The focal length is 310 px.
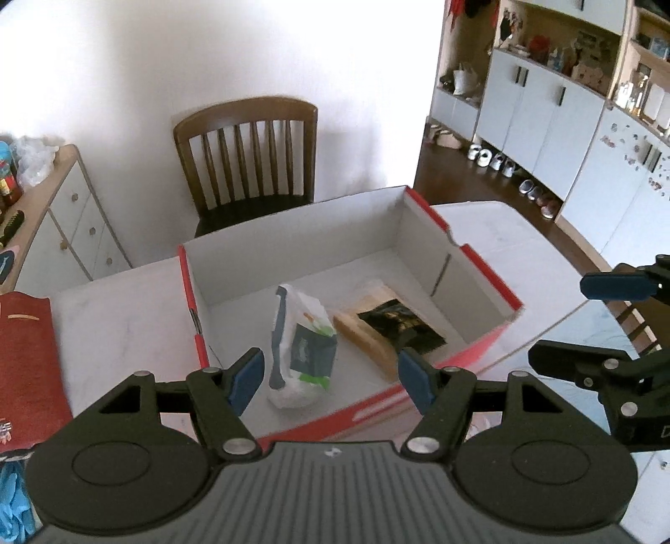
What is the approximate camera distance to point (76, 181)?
2.233 ft

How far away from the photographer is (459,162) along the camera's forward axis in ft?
7.427

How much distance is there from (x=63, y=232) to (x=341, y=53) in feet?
3.228

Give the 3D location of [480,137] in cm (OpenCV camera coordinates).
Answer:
(125.5, -118.1, 221.7)

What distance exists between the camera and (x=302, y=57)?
80.3 cm

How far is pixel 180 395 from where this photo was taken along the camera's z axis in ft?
0.287

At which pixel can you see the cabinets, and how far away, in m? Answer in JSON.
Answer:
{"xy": [545, 113], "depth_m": 1.529}

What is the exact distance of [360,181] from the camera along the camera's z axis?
1268mm

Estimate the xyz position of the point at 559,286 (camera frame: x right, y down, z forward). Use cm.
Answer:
(37.5, 1.4, 41.5)

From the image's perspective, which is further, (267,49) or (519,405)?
(267,49)

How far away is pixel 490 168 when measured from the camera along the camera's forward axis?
2.256 meters

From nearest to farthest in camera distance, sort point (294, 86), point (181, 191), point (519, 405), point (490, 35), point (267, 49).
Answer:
point (519, 405) < point (267, 49) < point (294, 86) < point (181, 191) < point (490, 35)

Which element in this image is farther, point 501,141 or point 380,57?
point 501,141

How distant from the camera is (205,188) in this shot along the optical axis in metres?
0.992

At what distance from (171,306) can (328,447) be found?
380mm

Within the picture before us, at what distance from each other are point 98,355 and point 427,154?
99.66 inches

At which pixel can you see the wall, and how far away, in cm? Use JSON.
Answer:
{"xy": [126, 84], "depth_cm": 64.0}

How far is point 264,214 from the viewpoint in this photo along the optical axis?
40.27 inches

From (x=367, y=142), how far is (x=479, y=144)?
170.7 cm
